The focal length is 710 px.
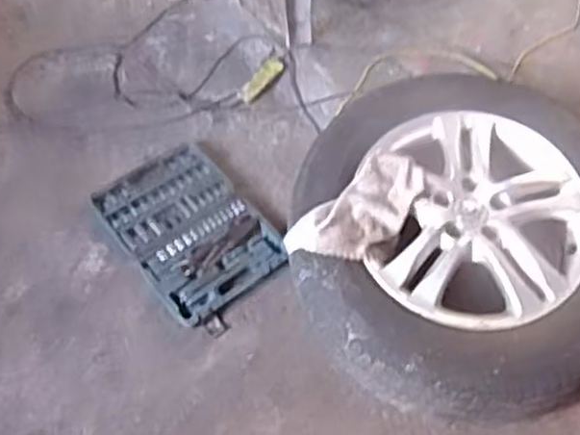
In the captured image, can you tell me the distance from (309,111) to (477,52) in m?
0.51

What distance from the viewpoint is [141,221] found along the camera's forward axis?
5.240 feet

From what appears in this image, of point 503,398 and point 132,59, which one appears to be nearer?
point 503,398

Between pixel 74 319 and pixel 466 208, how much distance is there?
80.4 centimetres

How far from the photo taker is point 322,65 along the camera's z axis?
6.136 feet

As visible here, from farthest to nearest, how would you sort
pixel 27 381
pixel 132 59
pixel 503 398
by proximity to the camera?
pixel 132 59, pixel 27 381, pixel 503 398

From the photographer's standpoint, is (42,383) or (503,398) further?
(42,383)

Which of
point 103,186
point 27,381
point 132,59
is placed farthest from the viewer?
point 132,59

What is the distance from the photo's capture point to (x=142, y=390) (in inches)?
56.47

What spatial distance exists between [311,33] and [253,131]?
0.34 metres

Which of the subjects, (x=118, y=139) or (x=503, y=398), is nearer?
(x=503, y=398)

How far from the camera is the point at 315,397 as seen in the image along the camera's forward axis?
1.44 meters

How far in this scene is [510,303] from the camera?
1298mm

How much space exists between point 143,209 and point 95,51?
0.54 m

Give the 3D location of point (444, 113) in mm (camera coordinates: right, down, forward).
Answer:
(331, -225, 1487)

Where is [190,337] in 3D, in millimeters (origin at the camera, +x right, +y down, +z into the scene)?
(-193, 228, 1477)

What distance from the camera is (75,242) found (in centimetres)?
156.9

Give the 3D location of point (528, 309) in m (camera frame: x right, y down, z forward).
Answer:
(0.429, 0.159, 1.295)

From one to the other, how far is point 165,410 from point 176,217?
1.326 ft

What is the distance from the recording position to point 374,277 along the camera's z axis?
132.9 cm

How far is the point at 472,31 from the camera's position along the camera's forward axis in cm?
198.8

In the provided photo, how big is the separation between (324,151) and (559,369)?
584mm

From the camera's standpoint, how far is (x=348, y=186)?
55.10 inches
